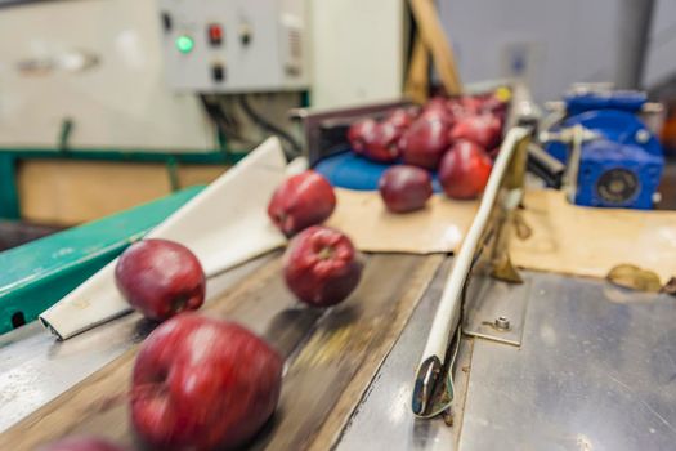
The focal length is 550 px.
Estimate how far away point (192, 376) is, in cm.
38.1
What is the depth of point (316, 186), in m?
0.707
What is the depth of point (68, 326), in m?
0.523
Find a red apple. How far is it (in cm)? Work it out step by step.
Pixel: (160, 278)
Edge pixels: (117, 263), (204, 294)
Apparent size = √((204 - 117)² + (294 - 263)²) = 92 px
Real size ≈ 8.7 cm
Depth = focal length × real size / apparent size = 550 × 8.7 / 92 = 52.0 cm
